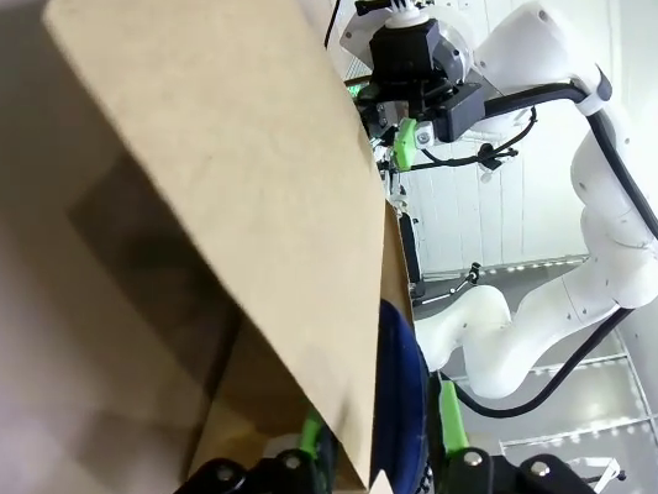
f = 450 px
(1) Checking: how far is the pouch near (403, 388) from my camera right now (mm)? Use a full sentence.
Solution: The pouch near (403, 388) has a depth from the camera of 294 mm.
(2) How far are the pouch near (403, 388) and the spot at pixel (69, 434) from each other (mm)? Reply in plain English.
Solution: Straight-line distance, the pouch near (403, 388) to the spot at pixel (69, 434): 222 mm.
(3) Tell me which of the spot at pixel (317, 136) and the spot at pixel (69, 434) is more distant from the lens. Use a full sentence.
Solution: From the camera's viewpoint, the farther of the spot at pixel (317, 136) and the spot at pixel (69, 434) is the spot at pixel (317, 136).
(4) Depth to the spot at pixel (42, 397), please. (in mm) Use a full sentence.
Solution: In camera coordinates, the spot at pixel (42, 397) has a depth of 117 mm.
